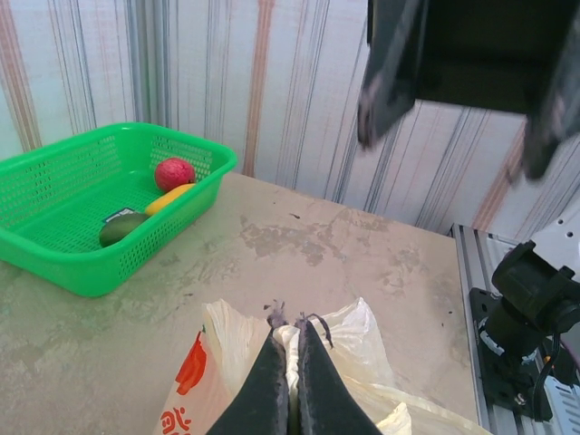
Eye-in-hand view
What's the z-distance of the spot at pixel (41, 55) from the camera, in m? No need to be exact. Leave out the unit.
0.57
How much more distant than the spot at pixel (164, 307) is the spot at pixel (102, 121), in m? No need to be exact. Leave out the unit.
0.28
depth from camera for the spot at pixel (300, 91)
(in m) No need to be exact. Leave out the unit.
0.72
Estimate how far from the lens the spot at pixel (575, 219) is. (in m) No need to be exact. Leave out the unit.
0.37
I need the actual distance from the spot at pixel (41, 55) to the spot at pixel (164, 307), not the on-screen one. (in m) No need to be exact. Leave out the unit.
0.46
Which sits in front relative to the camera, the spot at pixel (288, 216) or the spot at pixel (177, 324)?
spot at pixel (177, 324)
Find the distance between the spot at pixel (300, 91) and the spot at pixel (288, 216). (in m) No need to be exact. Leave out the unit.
0.26
